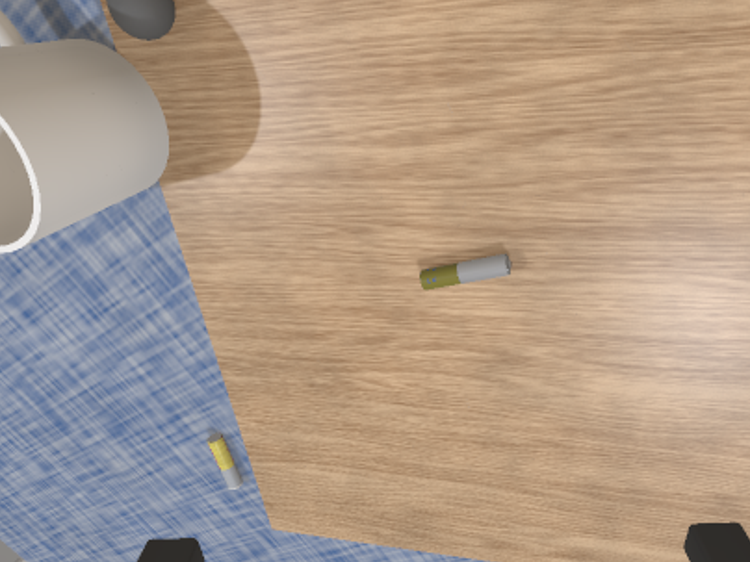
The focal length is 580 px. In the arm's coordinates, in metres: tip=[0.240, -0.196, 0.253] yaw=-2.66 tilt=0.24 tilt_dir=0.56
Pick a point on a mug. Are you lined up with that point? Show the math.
Mug: at (36, 93)
Spot straight below the gripper: (529, 222)
Gap right in the picture ≈ -0.188 m
Gap up in the picture ≈ 0.064 m
Picture right, in the arm's axes = (cos(yaw), sin(yaw)) = (cos(-2.66), sin(-2.66)) = (-0.886, -0.463)
Picture up, in the arm's axes = (-sin(yaw), cos(yaw)) = (0.463, -0.886)
Move = gap right * picture right + gap up * picture up = -0.188 * (-0.886, -0.463) + 0.064 * (0.463, -0.886) = (0.196, 0.030) m
Goal = tip + move = (0.240, -0.196) + (0.196, 0.030) = (0.436, -0.166) m
Length of the move = sqrt(0.196^2 + 0.030^2) = 0.198 m
Lined up (within 0.02 m)? 0.198 >= 0.02, so no
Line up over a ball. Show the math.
Ball: at (140, 4)
Spot straight below the gripper: (529, 222)
Gap right in the picture ≈ -0.160 m
Gap up in the picture ≈ 0.091 m
Picture right, in the arm's axes = (cos(yaw), sin(yaw)) = (cos(-2.66), sin(-2.66)) = (-0.886, -0.463)
Picture up, in the arm's axes = (-sin(yaw), cos(yaw)) = (0.463, -0.886)
Move = gap right * picture right + gap up * picture up = -0.160 * (-0.886, -0.463) + 0.091 * (0.463, -0.886) = (0.184, -0.007) m
Goal = tip + move = (0.240, -0.196) + (0.184, -0.007) = (0.424, -0.203) m
Length of the move = sqrt(0.184^2 + (-0.007)^2) = 0.184 m
Lined up before moving (within 0.02 m)? 0.184 >= 0.02, so no
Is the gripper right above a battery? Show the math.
Battery: at (465, 271)
Spot straight below the gripper: (529, 222)
Gap right in the picture ≈ -0.029 m
Gap up in the picture ≈ -0.023 m
Picture right, in the arm's axes = (cos(yaw), sin(yaw)) = (cos(-2.66), sin(-2.66)) = (-0.886, -0.463)
Picture up, in the arm's axes = (-sin(yaw), cos(yaw)) = (0.463, -0.886)
Move = gap right * picture right + gap up * picture up = -0.029 * (-0.886, -0.463) + (-0.023) * (0.463, -0.886) = (0.015, 0.034) m
Goal = tip + move = (0.240, -0.196) + (0.015, 0.034) = (0.255, -0.162) m
Length of the move = sqrt(0.015^2 + 0.034^2) = 0.037 m
Lined up (within 0.02 m)? 0.037 >= 0.02, so no
